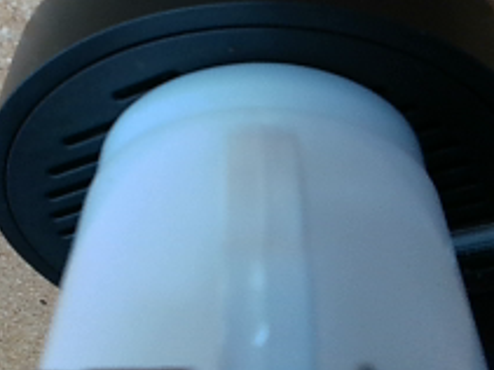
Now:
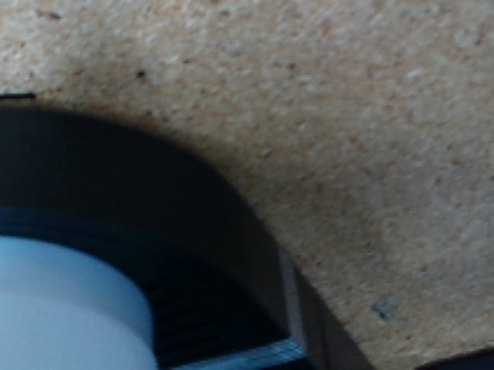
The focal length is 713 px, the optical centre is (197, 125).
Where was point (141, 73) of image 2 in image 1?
out of view
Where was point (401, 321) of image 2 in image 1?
out of view
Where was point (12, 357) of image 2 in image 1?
[319, 165]
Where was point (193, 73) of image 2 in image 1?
out of view
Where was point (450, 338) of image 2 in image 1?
out of view
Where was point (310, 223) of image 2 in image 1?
out of view
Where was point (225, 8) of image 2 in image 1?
out of view
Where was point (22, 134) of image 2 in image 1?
out of view
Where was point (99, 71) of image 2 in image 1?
out of view
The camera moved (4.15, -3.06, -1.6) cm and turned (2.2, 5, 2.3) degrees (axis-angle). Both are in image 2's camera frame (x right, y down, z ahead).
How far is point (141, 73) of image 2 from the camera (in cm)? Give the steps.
Match in image 1: out of view, so can't triangulate
Estimated depth ~ 14.8 cm
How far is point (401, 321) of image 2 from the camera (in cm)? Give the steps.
Match in image 1: out of view, so can't triangulate
Estimated depth ~ 22.5 cm
